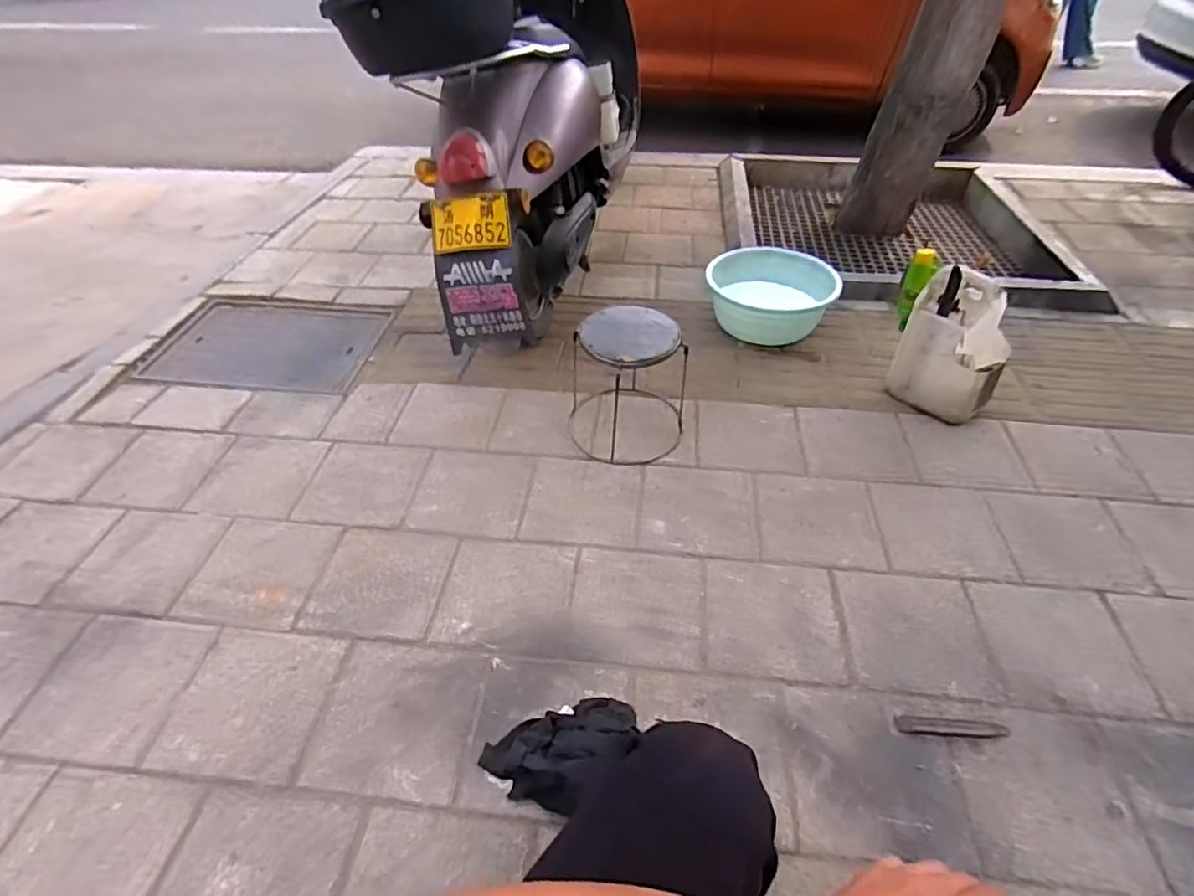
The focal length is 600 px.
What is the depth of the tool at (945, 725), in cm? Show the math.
Edges: (893, 723), (1010, 732)
Physical size parallel to the image plane ≈ 18.8 cm
Size in pixels = sqrt((1010 - 893)^2 + (732 - 723)^2) = 117 px
Depth = focal length * physical size / size in pixels = 600 * 18.8 / 117 = 96.4 cm
